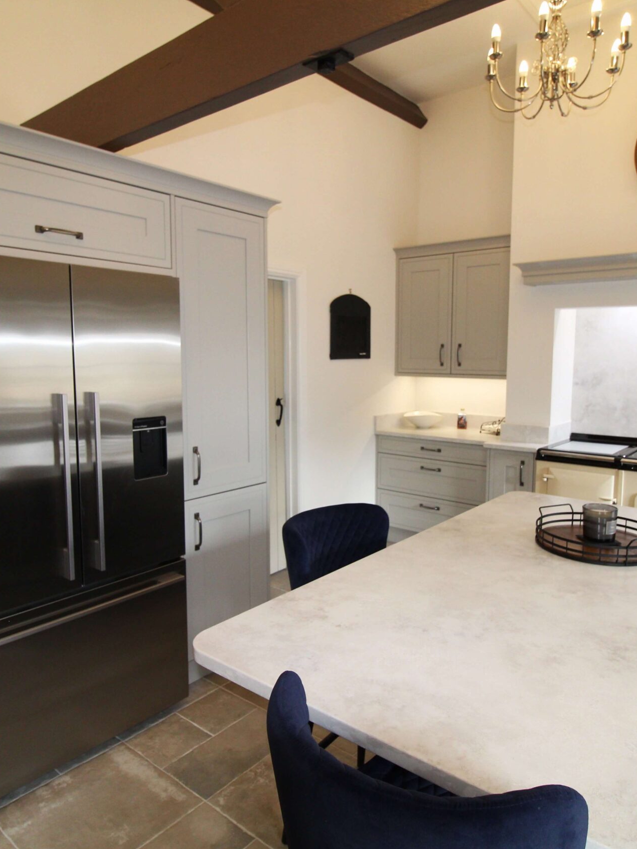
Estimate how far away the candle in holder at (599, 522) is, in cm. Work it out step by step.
Edge pixels: (600, 502), (600, 542)
Actual size ≈ 12.4 cm
Size in the image = 542 - 502 = 40 px
Focal length ≈ 590 px
Depth = focal length × actual size / size in the image = 590 × 12.4 / 40 = 182.9 cm
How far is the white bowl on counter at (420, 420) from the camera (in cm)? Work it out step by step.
Edge pixels: (402, 418), (443, 418)
Actual size ≈ 34.0 cm
Size in the image = 443 - 402 = 41 px
Depth = focal length × actual size / size in the image = 590 × 34.0 / 41 = 489.3 cm
